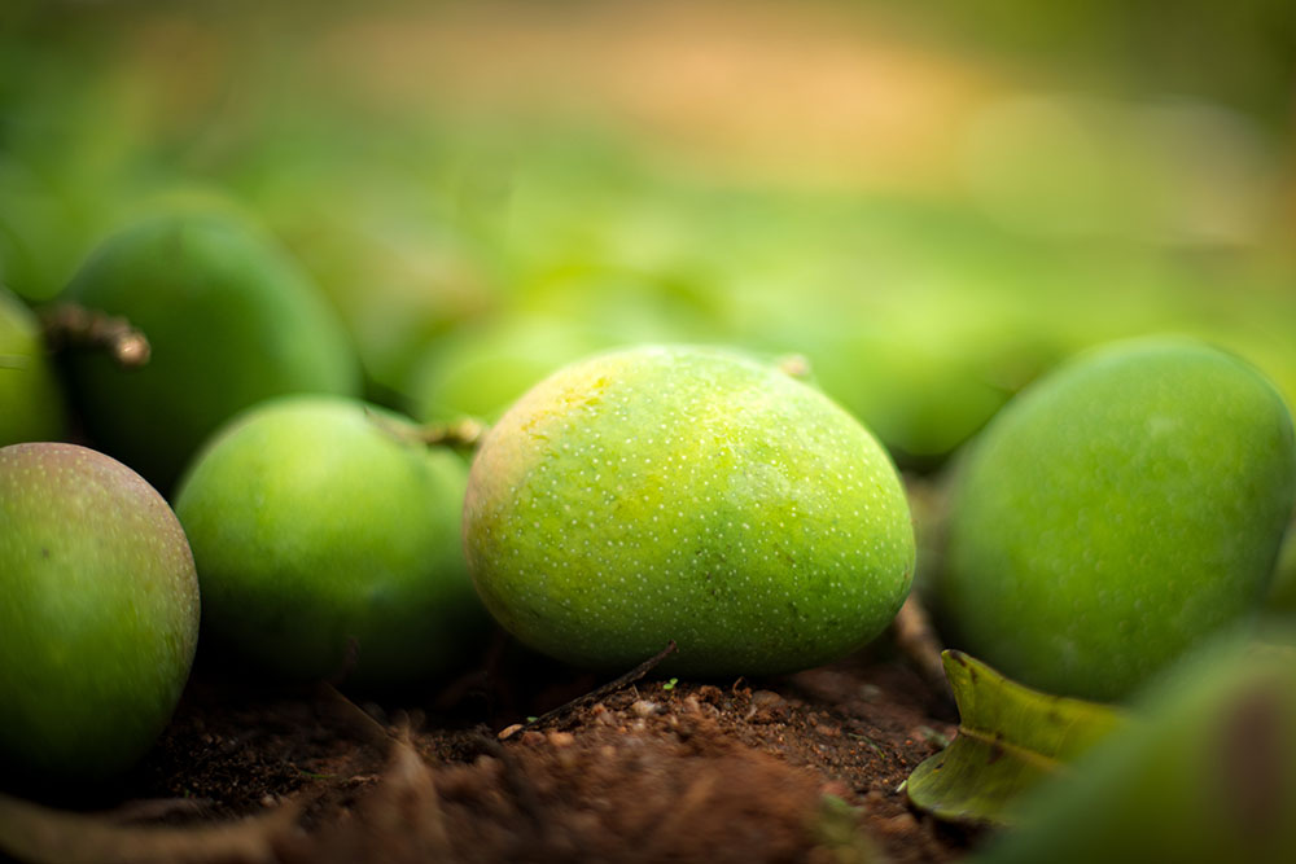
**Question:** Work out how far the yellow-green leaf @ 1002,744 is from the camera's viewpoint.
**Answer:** 11.9 in or so.

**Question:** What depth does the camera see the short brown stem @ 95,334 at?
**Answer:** 15.4 in, roughly.

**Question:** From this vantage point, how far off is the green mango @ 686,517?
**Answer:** It's 12.6 in away.

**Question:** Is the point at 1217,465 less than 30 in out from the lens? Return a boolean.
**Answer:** true

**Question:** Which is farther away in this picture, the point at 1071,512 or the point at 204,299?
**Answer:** It's the point at 204,299.

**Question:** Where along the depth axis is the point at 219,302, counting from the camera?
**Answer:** 17.0 in.

